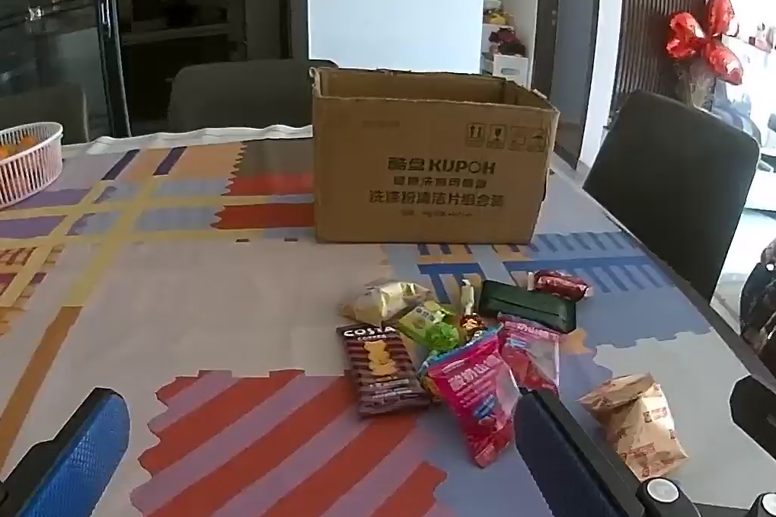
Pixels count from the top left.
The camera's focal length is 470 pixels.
**If someone meant to list the brown Costa pack at (x=381, y=370) and the small red pack at (x=560, y=284) from left to right but mistakenly went right to left, which would they name first, the brown Costa pack at (x=381, y=370) or the small red pack at (x=560, y=284)?
[A] the brown Costa pack
[B] the small red pack**
B

**For someone behind the camera facing the same way, is the small red pack at (x=560, y=284) on their right-hand side?
[A] yes
[B] no**
A

**With only a small cloth at hand, which would be harder to cover completely, the brown Costa pack at (x=381, y=370) or the open cardboard box at (x=430, y=168)?
[A] the brown Costa pack
[B] the open cardboard box**
B

